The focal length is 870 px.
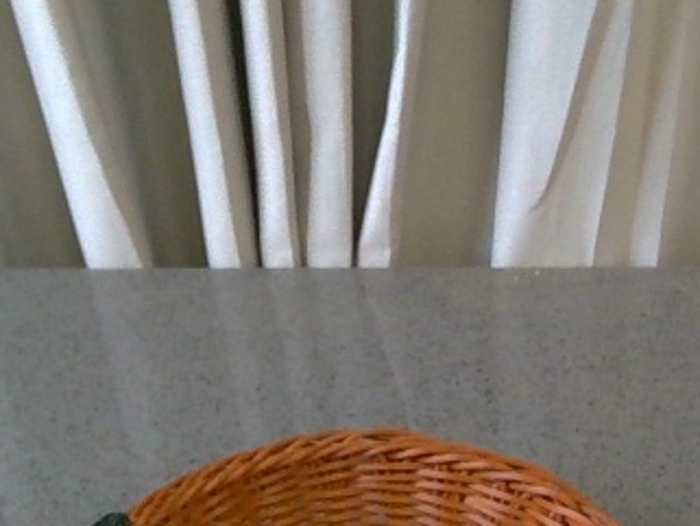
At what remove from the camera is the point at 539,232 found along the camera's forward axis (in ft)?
1.997

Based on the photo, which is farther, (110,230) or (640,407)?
(110,230)

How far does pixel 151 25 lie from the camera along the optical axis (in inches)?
24.06

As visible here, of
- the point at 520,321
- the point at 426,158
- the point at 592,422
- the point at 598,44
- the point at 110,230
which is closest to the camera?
the point at 592,422

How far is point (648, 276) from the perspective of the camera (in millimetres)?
610

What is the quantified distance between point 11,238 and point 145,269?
117 millimetres

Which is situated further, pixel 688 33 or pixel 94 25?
pixel 94 25

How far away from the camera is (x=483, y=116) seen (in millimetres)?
596

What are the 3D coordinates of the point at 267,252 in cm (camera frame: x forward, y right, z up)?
(65.7, -6.0, 0.7)

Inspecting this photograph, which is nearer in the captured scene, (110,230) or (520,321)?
(520,321)

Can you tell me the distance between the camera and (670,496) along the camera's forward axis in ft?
1.356

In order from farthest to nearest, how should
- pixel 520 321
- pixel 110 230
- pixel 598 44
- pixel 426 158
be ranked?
pixel 110 230
pixel 426 158
pixel 520 321
pixel 598 44

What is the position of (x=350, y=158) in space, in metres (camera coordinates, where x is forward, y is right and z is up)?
(0.606, 0.001, 0.070)

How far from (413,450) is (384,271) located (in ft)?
0.971

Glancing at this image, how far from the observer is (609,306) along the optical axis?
57.8 centimetres

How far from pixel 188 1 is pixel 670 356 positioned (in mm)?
372

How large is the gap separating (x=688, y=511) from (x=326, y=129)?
0.335m

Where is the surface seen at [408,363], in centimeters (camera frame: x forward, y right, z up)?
(53.8, 3.7, -6.3)

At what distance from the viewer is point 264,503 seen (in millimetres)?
363

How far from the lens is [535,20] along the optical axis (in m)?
0.525

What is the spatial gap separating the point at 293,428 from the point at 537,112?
0.820 feet

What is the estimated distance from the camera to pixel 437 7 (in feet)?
1.822

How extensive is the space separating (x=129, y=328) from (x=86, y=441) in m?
0.121
